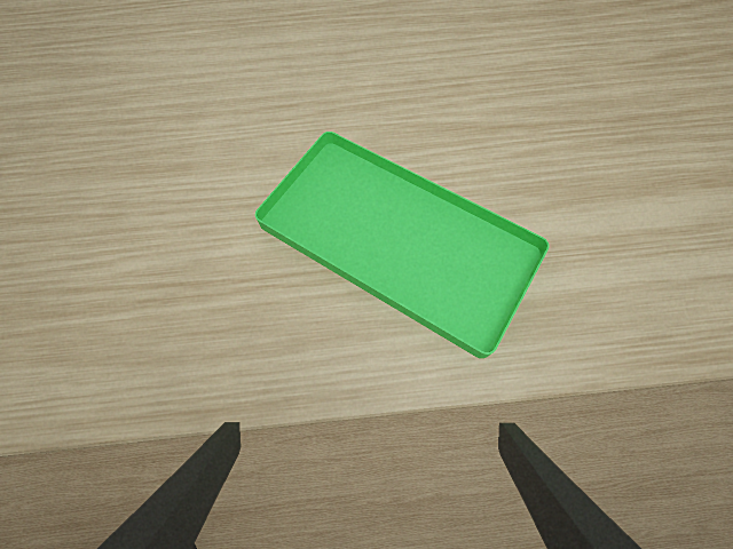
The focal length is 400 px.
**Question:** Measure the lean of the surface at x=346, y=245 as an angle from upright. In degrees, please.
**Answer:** Around 90 degrees

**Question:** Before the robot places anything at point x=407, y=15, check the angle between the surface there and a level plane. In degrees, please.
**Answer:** Around 0 degrees

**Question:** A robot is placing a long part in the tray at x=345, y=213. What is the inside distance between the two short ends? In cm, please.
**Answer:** Around 24cm

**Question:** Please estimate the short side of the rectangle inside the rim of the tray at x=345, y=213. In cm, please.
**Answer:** Around 12cm

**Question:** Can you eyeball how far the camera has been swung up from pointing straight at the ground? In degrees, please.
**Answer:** Around 23 degrees

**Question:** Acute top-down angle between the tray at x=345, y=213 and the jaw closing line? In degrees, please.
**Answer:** Around 33 degrees

